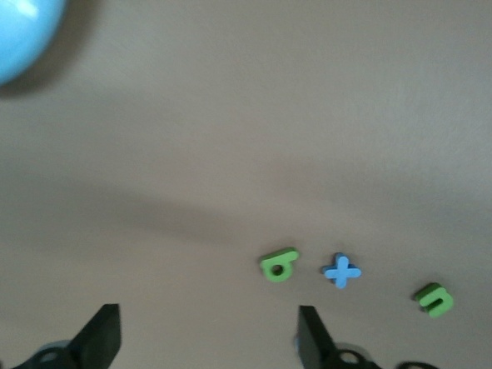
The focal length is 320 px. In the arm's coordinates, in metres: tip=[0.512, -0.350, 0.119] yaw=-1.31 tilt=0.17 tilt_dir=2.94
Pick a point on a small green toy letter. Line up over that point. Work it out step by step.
Small green toy letter: at (277, 266)
Spot straight below the gripper: (227, 242)
Gap right in the picture: about 0.044 m
Gap up in the picture: about -0.022 m
Picture right, in the arm's axes = (cos(yaw), sin(yaw)) = (cos(-1.31), sin(-1.31)) = (0.258, -0.966)
Picture up, in the arm's axes = (-sin(yaw), cos(yaw)) = (0.966, 0.258)
Move = gap right * picture right + gap up * picture up = 0.044 * (0.258, -0.966) + (-0.022) * (0.966, 0.258) = (-0.010, -0.048) m
Target = tip + move = (0.512, -0.350) + (-0.010, -0.048) = (0.502, -0.398) m
Length of the move = sqrt((-0.010)^2 + (-0.048)^2) = 0.049 m
Lined up before the move (within 0.02 m)? 0.049 >= 0.02, so no
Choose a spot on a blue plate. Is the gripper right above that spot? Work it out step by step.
Blue plate: at (5, 33)
Spot straight below the gripper: (227, 242)
Gap right in the picture: about -0.166 m
Gap up in the picture: about 0.170 m
Picture right, in the arm's axes = (cos(yaw), sin(yaw)) = (cos(-1.31), sin(-1.31)) = (0.258, -0.966)
Picture up, in the arm's axes = (-sin(yaw), cos(yaw)) = (0.966, 0.258)
Move = gap right * picture right + gap up * picture up = -0.166 * (0.258, -0.966) + 0.170 * (0.966, 0.258) = (0.121, 0.204) m
Target = tip + move = (0.512, -0.350) + (0.121, 0.204) = (0.633, -0.146) m
Length of the move = sqrt(0.121^2 + 0.204^2) = 0.237 m
Lined up (within 0.02 m)? 0.237 >= 0.02, so no
